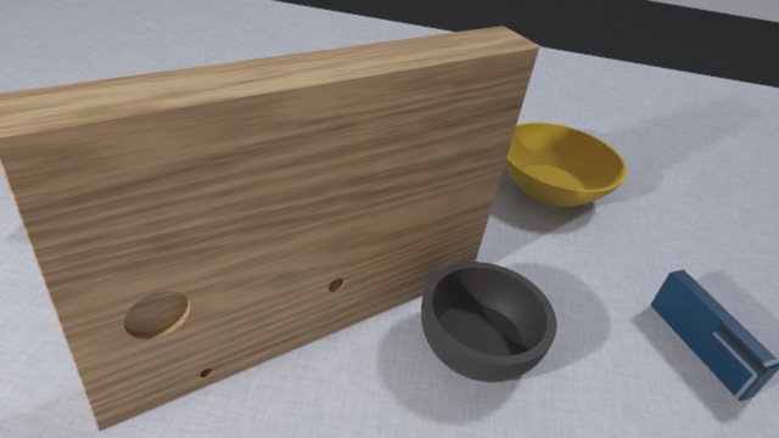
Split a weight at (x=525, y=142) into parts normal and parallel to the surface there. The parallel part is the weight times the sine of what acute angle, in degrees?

55

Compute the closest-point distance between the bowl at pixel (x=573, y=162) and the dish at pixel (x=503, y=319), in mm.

91

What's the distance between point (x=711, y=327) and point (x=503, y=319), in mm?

104

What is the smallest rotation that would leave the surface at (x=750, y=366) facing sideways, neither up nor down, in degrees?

0

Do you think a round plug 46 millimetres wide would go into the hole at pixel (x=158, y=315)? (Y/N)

N

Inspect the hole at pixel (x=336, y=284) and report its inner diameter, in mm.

8

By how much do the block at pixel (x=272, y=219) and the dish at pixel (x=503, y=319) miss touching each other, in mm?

8

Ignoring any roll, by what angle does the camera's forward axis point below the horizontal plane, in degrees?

38

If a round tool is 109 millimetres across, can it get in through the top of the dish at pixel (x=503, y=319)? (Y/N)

N

